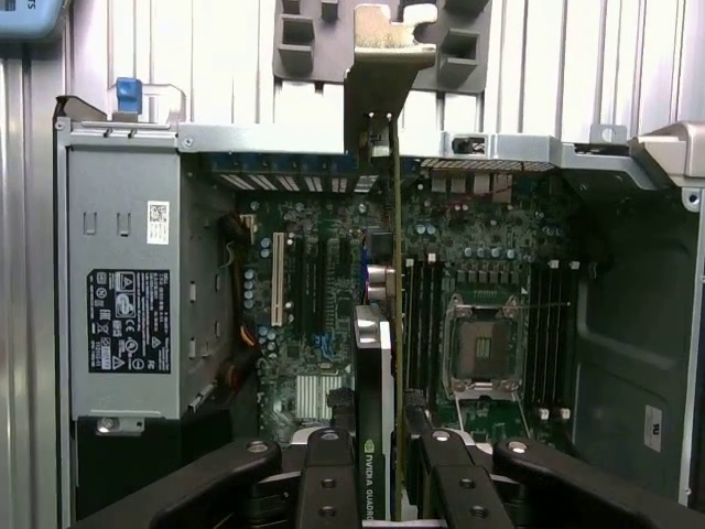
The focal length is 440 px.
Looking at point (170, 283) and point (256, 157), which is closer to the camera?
point (170, 283)

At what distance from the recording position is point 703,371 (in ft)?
0.901

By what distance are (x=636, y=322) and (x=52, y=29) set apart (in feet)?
1.853

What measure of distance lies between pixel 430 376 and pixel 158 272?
0.881ft

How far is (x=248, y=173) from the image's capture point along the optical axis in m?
0.305

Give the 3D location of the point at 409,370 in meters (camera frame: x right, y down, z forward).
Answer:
(0.056, 0.097, 0.417)

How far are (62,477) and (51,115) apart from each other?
1.100 feet

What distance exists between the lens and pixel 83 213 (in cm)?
25.7

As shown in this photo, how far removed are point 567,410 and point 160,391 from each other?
36.1cm

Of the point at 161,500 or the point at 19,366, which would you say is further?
the point at 19,366

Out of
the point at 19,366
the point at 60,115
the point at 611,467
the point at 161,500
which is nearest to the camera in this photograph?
the point at 161,500

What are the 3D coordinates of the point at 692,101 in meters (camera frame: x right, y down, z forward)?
(0.346, -0.171, 0.436)

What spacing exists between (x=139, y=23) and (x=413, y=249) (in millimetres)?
342

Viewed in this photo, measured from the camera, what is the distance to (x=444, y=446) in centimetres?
10.2

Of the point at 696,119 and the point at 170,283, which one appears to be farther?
the point at 696,119

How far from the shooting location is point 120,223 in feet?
0.849

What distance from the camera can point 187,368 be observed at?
0.284 metres

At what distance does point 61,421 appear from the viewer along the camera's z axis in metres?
0.262

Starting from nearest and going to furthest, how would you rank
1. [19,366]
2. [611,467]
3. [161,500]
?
[161,500] → [611,467] → [19,366]

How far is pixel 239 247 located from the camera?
0.386m

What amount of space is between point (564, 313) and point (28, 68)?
22.46 inches

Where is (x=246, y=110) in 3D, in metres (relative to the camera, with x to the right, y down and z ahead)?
(-0.103, -0.155, 0.422)

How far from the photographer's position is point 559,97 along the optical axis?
0.432 metres
